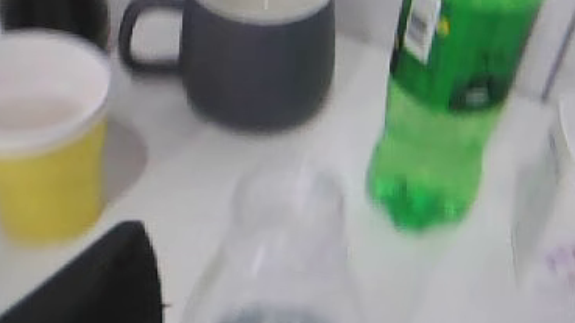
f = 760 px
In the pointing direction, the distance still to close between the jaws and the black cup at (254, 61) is 28 centimeters.
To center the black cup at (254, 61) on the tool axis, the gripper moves 6 centimeters left and 7 centimeters down.
